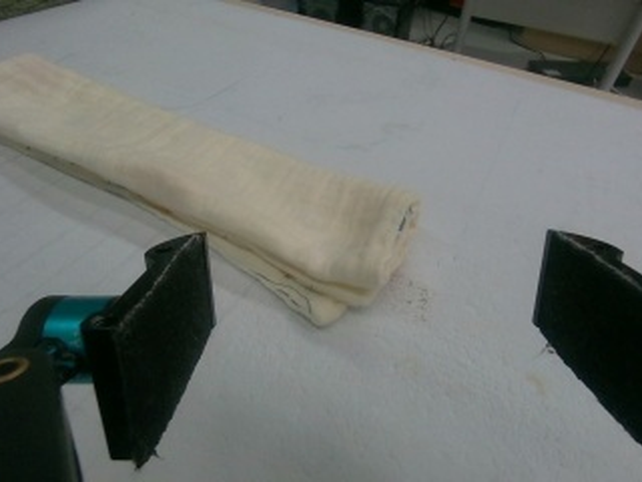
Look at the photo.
Need depth of the spot at pixel <13, 139> from the camera. Answer in a sentence.
Answer:
The camera is 254 mm from the spot at pixel <13, 139>.
Does the spot at pixel <440, 87> lie farther from the camera than the spot at pixel <279, 143>? Return a boolean.
Answer:
true
Does the spot at pixel <249, 45> fall at a range of less than 300 mm from the camera? Return a boolean.
Answer:
false
Give me the range from the camera to the spot at pixel <49, 254>. Tell me briefly.
Answer:
Approximately 205 mm.
